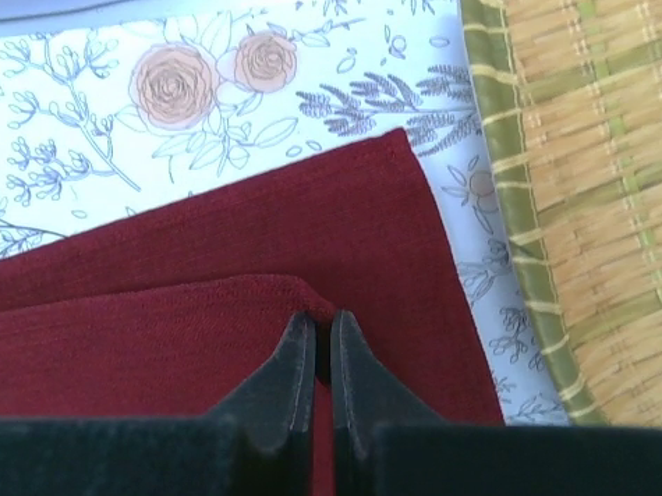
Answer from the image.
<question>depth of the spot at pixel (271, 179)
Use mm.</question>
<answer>228</answer>
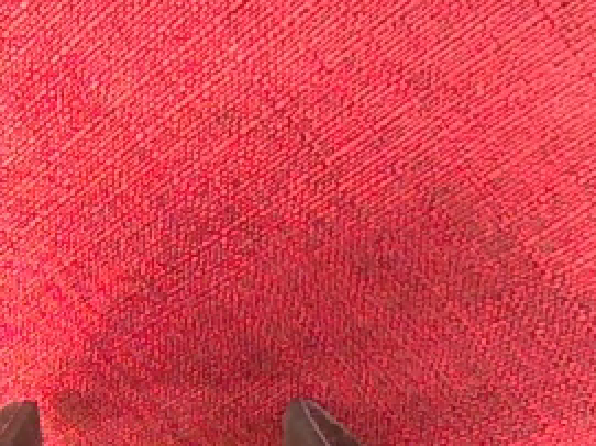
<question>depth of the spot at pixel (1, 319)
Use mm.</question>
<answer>151</answer>
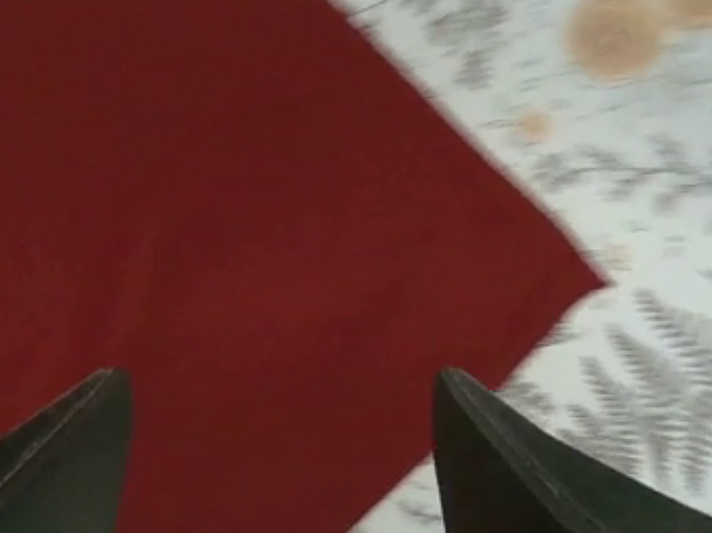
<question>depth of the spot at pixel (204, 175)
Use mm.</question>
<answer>353</answer>
